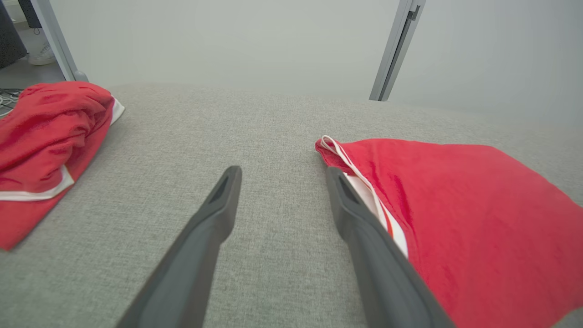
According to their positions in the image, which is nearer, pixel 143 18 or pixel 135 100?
pixel 135 100

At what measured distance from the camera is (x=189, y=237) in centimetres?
6.8

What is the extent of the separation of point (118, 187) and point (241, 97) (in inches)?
8.66

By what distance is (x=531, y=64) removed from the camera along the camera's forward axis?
1.913ft

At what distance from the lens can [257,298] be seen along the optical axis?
0.136m

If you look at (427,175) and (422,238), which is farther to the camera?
(427,175)

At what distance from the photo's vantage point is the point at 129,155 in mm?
224

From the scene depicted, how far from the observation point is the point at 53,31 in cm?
63.7

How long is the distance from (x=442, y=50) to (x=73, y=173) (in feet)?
2.608

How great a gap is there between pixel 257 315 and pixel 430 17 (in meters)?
0.726

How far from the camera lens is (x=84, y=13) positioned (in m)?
0.594

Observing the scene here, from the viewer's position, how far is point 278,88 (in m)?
0.680

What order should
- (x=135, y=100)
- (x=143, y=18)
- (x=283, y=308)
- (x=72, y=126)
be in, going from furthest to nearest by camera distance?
(x=143, y=18) > (x=135, y=100) > (x=72, y=126) > (x=283, y=308)

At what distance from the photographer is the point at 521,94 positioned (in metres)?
0.634

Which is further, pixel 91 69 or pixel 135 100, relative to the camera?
pixel 91 69

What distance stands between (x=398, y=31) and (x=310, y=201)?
593mm

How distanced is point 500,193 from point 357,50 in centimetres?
53.8

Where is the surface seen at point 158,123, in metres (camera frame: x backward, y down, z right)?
(-0.274, -0.044, -0.164)

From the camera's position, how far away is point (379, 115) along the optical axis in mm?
336

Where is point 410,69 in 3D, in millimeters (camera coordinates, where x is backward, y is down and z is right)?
(-636, -256, 345)

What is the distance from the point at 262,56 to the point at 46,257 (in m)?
0.612

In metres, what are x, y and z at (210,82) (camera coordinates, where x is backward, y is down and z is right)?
(-0.689, -0.237, -0.250)

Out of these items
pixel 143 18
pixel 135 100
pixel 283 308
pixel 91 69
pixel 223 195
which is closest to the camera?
pixel 223 195
